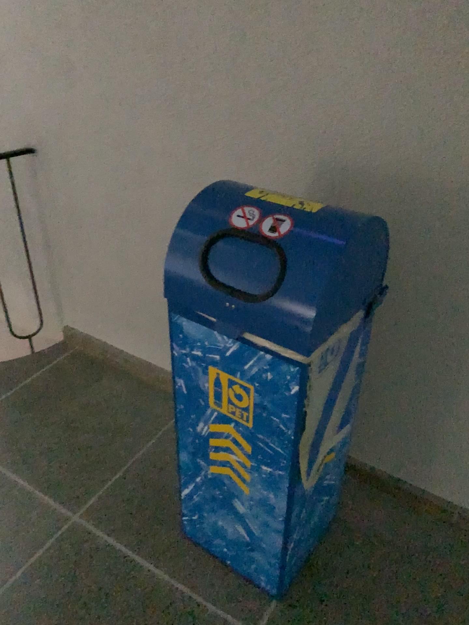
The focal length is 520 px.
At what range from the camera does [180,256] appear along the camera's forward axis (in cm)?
111

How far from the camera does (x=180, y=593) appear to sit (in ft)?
4.85

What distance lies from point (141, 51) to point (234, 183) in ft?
2.03

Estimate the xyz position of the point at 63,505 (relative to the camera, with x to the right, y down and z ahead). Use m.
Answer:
(-0.56, 0.66, 1.72)

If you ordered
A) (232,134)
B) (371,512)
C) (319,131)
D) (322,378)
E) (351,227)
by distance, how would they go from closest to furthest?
(351,227), (322,378), (319,131), (232,134), (371,512)

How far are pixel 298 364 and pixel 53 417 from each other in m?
1.38

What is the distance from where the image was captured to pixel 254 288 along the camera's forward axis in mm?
1033

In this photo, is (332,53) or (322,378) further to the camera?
(332,53)

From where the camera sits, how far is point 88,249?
215 cm

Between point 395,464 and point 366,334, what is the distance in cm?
69

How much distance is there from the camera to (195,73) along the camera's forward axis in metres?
1.50

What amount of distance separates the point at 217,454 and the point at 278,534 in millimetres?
255

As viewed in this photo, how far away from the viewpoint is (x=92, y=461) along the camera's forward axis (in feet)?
6.17

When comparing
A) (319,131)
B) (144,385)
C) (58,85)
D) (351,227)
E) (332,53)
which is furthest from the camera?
(144,385)

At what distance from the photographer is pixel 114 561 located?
1565 mm

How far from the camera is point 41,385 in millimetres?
2230

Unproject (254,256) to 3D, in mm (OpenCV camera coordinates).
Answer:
(41, -99, 1039)

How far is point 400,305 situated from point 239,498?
694 millimetres

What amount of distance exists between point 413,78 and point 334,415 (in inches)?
32.5

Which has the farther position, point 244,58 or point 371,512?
point 371,512

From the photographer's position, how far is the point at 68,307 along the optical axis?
2.44 m

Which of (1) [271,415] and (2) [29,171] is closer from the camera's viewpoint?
(1) [271,415]

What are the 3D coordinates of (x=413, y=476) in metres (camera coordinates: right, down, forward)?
(0.60, 0.57, 1.73)
